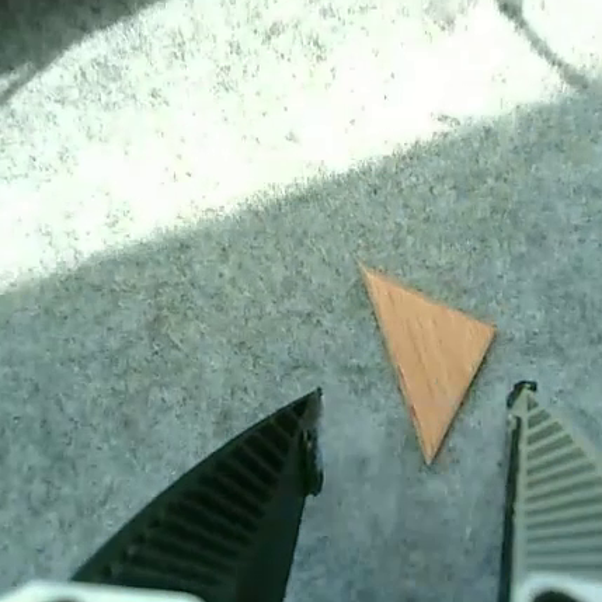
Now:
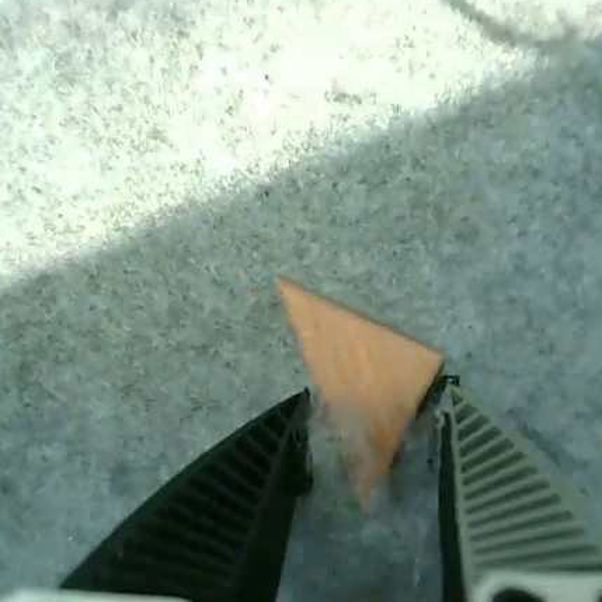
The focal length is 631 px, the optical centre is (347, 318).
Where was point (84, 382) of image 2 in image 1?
[205, 337]
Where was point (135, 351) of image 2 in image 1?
[251, 314]
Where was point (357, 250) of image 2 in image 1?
[444, 244]
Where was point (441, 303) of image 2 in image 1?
[509, 294]
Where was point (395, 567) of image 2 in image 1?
[448, 515]
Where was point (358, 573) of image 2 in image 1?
[416, 518]
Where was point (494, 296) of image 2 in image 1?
[554, 291]
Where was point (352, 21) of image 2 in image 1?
[459, 63]
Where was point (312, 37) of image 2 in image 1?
[425, 72]
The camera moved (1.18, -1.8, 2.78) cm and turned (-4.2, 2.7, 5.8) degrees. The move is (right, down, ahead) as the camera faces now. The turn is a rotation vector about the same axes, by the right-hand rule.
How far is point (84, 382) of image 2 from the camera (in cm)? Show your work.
Match in image 1: (205, 337)
Lens distortion: small
With the camera's turn undone = (205, 337) rotated by (4.2, -2.7, -5.8) degrees = (174, 307)
Shift in x = 174 - 84 = 90 px
Pixels from centre = 174 - 347 = -173 px
Depth = (focal length * move right - pixels from centre * move ahead) / shift = (631 * 1.18 - (-173) * 2.78) / 90 = (744.58 - (-480.94)) / 90 = 1225.52 / 90 = 13.6 cm
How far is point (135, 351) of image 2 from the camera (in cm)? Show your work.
Match in image 1: (251, 314)
Lens distortion: small
With the camera's turn undone = (251, 314) rotated by (4.2, -2.7, -5.8) degrees = (218, 279)
Shift in x = 218 - 135 = 83 px
Pixels from centre = 218 - 347 = -129 px
Depth = (focal length * move right - pixels from centre * move ahead) / shift = (631 * 1.18 - (-129) * 2.78) / 83 = (744.58 - (-358.62)) / 83 = 1103.2 / 83 = 13.3 cm
